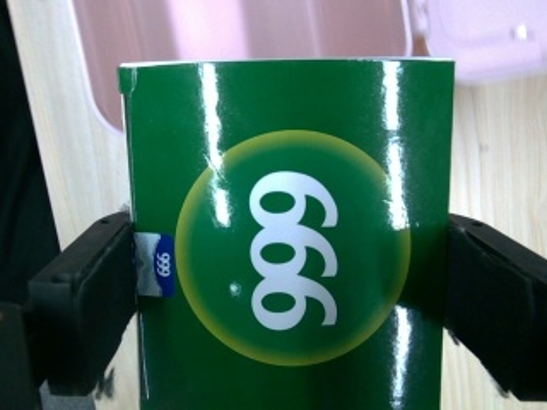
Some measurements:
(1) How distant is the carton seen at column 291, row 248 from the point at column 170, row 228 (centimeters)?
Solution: Somewhere around 2.8 centimeters.
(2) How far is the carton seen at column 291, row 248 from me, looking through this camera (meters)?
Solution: Close to 0.084 meters.
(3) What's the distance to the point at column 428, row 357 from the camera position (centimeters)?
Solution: It's 9.0 centimeters away.
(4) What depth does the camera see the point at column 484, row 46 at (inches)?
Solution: 9.4 inches from the camera.
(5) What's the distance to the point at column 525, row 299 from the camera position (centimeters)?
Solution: Close to 6.8 centimeters.
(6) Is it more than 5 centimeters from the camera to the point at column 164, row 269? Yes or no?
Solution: yes
